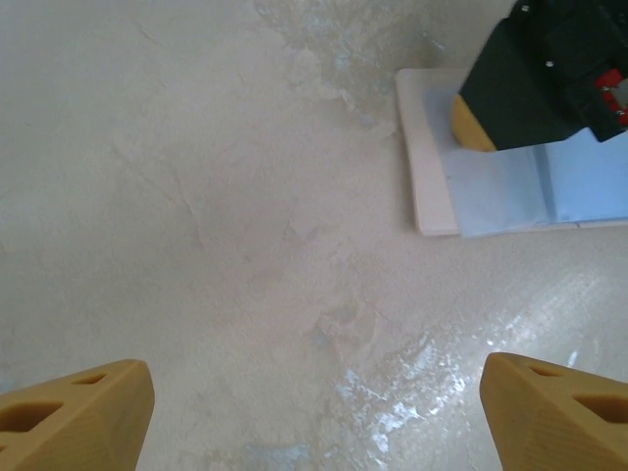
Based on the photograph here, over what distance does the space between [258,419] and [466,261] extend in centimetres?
15.0

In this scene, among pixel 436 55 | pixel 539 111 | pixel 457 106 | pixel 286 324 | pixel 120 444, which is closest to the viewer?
pixel 120 444

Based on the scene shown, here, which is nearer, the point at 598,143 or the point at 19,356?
the point at 19,356

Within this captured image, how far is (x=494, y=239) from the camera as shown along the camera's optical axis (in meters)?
0.229

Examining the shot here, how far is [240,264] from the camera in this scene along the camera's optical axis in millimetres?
221

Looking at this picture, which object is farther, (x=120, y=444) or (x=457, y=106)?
(x=457, y=106)

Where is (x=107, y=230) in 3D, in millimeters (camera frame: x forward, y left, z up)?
(220, 117, 2)

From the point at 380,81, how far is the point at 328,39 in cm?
4.2

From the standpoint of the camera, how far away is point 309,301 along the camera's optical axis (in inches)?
8.68

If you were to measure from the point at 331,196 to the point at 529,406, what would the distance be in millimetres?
166

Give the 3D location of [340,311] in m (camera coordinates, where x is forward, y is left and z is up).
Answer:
(0.221, -0.018, -0.045)

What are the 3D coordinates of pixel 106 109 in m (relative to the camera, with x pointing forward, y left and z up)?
(0.228, 0.122, 0.074)

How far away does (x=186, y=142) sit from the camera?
228 mm

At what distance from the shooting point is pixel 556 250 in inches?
9.07

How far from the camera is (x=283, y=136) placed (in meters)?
0.231

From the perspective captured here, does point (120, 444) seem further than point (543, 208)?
No

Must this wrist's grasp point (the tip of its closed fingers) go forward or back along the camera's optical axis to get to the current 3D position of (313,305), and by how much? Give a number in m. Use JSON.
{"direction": "forward", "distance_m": 0.127}

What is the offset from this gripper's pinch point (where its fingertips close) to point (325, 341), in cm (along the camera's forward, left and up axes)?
(12.5, -0.8, -2.8)

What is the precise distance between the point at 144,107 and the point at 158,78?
2.0cm

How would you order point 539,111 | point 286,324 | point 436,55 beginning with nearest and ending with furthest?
point 539,111 → point 286,324 → point 436,55

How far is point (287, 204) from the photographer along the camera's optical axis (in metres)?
0.226

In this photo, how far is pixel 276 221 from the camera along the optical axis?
225mm

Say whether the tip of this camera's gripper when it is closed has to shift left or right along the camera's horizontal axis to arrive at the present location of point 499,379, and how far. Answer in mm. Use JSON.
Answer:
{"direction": "right", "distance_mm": 42}

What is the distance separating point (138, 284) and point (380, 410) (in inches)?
6.09

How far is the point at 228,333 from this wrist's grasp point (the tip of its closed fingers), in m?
0.133

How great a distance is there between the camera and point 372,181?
0.230 m

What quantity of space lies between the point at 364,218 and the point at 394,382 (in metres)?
0.096
